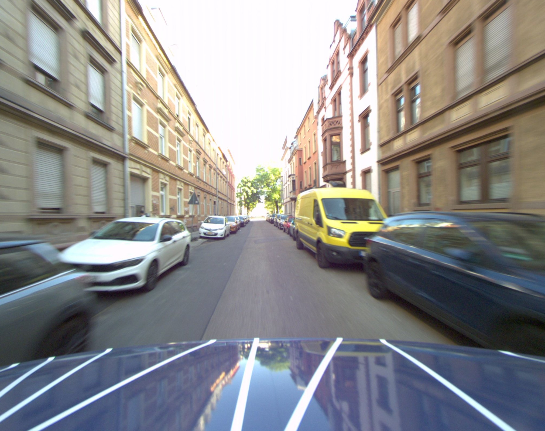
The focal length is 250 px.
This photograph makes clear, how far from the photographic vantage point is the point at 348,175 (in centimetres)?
1737

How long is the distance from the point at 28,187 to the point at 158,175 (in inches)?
321

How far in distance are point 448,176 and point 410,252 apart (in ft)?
20.9

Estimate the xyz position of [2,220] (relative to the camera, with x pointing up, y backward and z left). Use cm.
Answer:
(-10, -507, 601)

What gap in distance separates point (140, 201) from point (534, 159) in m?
14.4

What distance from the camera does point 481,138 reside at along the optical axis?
737cm

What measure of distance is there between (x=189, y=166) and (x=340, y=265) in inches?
718

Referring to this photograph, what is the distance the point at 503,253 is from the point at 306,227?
6.21 meters

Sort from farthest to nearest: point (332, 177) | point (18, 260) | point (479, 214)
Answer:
1. point (332, 177)
2. point (479, 214)
3. point (18, 260)

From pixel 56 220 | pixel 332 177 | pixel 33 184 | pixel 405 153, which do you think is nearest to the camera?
pixel 33 184

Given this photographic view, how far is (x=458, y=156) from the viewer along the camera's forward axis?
27.5ft

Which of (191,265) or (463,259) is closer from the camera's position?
(463,259)

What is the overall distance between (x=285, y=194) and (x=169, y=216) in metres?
43.9

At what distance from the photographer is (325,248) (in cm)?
649

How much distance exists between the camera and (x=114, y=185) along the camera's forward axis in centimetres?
937

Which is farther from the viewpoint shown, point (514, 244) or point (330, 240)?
point (330, 240)

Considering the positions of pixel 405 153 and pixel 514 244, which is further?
pixel 405 153

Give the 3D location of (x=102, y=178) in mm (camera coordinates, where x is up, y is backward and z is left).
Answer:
(1387, -8883, 6453)

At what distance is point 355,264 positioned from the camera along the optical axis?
6.12 metres

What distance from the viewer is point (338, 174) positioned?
1806 centimetres

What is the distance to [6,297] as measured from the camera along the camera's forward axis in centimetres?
184

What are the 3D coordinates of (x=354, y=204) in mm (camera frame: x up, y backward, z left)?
(325, -7562, -2430)

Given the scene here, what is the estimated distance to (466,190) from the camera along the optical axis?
8508 millimetres
